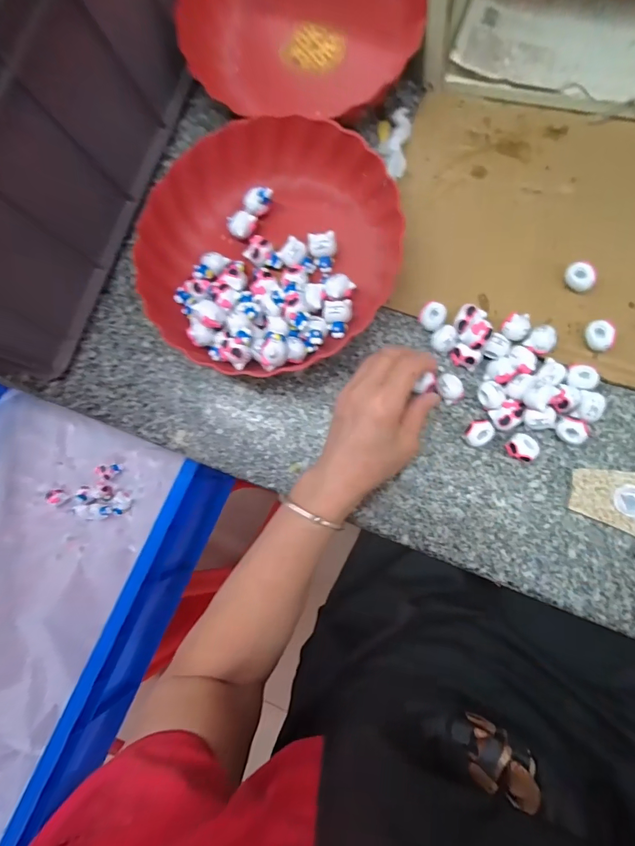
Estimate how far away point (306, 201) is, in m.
0.351
